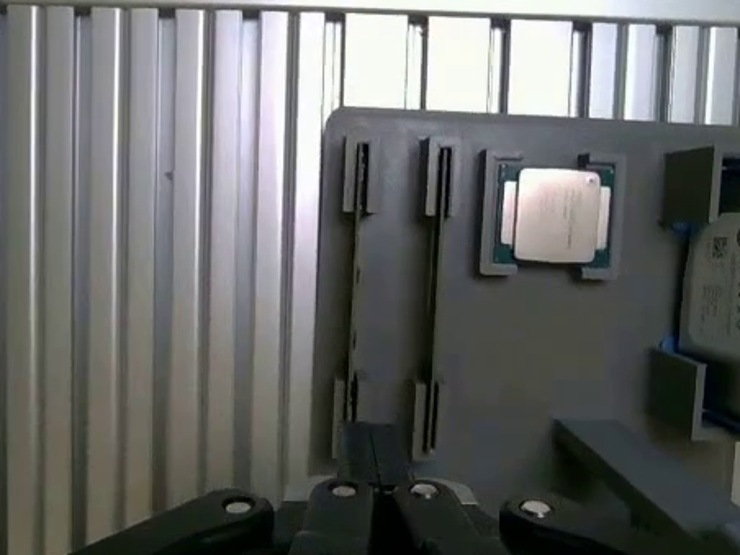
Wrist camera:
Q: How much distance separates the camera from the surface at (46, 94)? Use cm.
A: roughly 29.2 cm
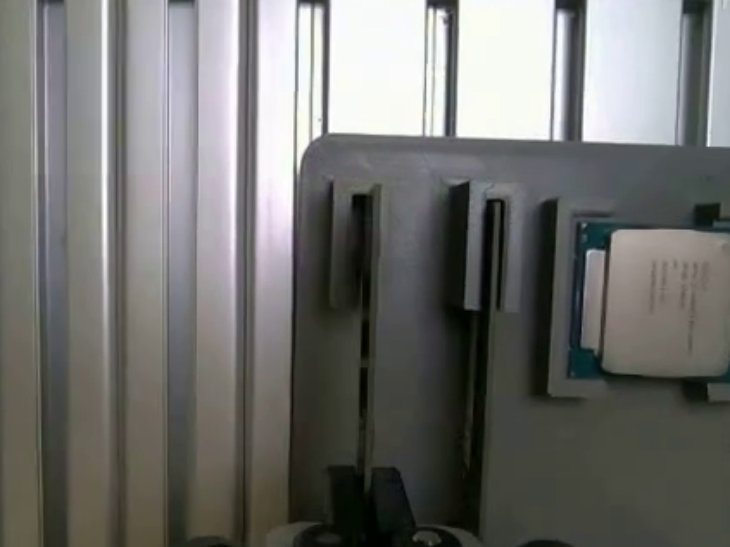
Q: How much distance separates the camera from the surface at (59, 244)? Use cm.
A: roughly 20.5 cm
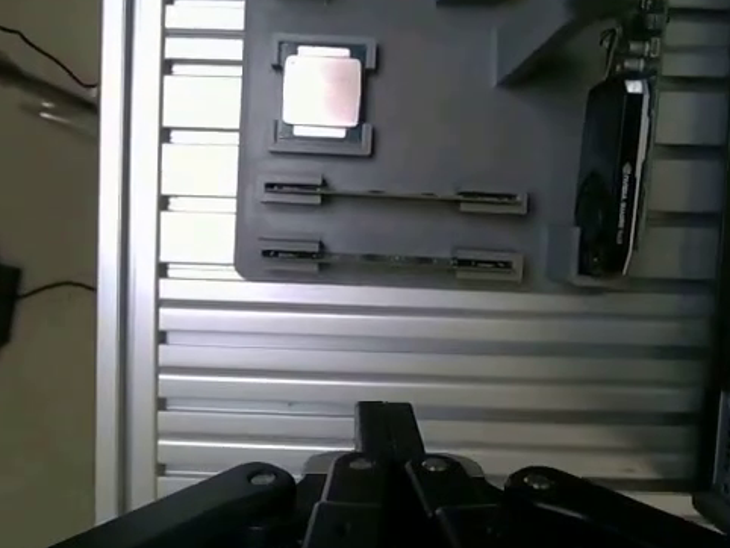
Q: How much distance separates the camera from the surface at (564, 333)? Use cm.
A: roughly 35.5 cm
